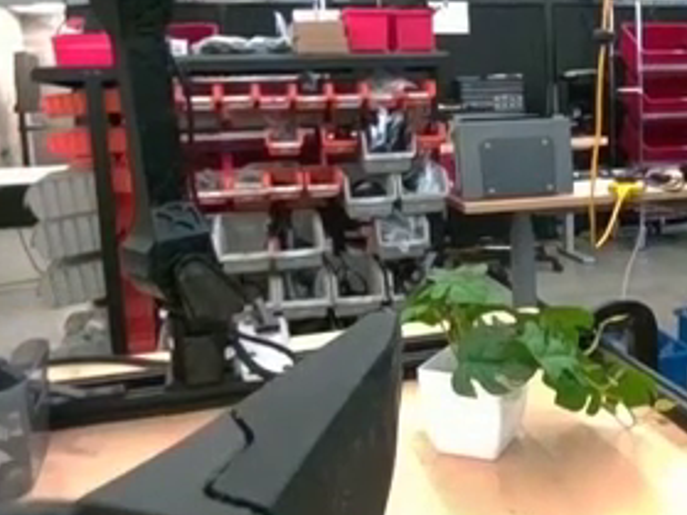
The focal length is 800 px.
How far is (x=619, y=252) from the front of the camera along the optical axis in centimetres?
400.1

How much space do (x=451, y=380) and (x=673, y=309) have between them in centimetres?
290.9

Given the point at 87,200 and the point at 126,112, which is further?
the point at 87,200

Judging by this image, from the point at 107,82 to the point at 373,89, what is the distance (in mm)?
793

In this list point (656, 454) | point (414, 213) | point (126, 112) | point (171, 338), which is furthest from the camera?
point (414, 213)

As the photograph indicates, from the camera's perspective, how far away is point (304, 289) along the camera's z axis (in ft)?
8.070

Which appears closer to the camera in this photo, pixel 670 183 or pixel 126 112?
pixel 126 112

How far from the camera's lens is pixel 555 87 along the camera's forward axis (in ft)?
15.563

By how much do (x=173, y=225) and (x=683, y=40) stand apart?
4512mm

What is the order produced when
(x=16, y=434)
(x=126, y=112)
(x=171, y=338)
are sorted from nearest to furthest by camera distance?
(x=16, y=434) < (x=126, y=112) < (x=171, y=338)

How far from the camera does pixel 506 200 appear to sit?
2.295 m

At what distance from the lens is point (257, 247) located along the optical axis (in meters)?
2.418

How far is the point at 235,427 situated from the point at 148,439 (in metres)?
0.636

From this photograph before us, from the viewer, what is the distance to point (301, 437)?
7.1cm

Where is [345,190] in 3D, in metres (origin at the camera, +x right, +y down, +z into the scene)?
(0.015, -0.193, 2.319)

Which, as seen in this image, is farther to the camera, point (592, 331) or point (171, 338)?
point (171, 338)

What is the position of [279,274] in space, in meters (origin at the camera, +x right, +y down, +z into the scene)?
(-0.175, 0.047, 2.402)

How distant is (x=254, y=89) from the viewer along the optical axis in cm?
226.0

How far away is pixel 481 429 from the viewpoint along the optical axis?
22.40 inches

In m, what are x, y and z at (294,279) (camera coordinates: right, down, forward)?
(-0.134, 0.063, 2.437)

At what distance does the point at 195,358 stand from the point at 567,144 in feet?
5.945

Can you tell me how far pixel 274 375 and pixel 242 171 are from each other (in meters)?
1.714

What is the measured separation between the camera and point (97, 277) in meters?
2.701
